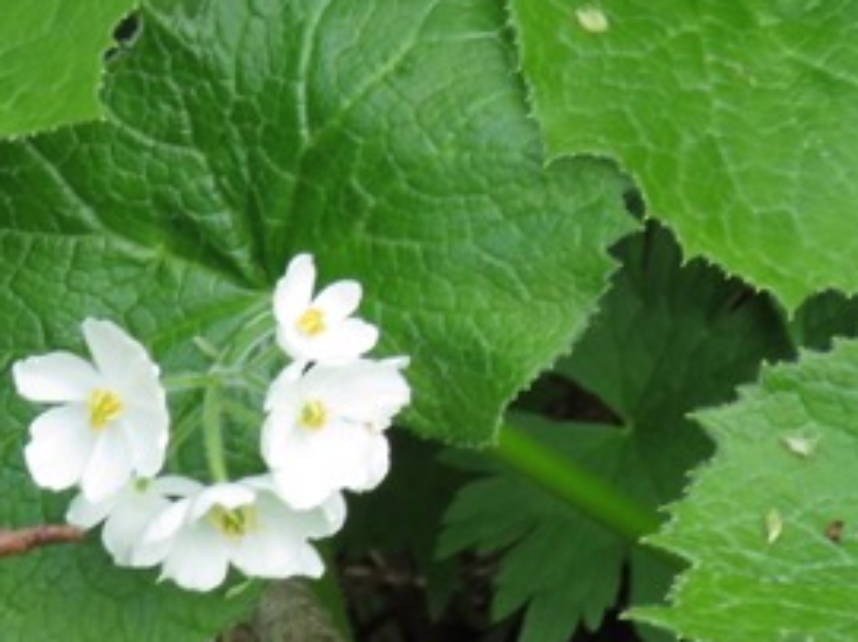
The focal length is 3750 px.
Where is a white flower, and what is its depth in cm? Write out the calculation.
Pixel: (230, 535)
Opposite edges: (138, 541), (335, 529)
Size in pixels = √((335 − 138)² + (541 − 529)²) = 197 px
Real size ≈ 2.1 cm
Depth = focal length × real size ÷ size in pixels = 3750 × 2.1 ÷ 197 = 40.0 cm
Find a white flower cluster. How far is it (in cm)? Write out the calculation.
Pixel: (220, 506)
Opposite edges: (33, 478), (408, 398)
Size in pixels = √((408 − 33)² + (478 − 398)²) = 383 px
Real size ≈ 4.0 cm
Depth = focal length × real size ÷ size in pixels = 3750 × 4.0 ÷ 383 = 39.2 cm
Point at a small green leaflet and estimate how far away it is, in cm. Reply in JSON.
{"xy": [192, 236], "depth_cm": 42.2}
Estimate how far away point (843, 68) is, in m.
0.419
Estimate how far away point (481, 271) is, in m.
0.413
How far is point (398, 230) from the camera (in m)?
0.415
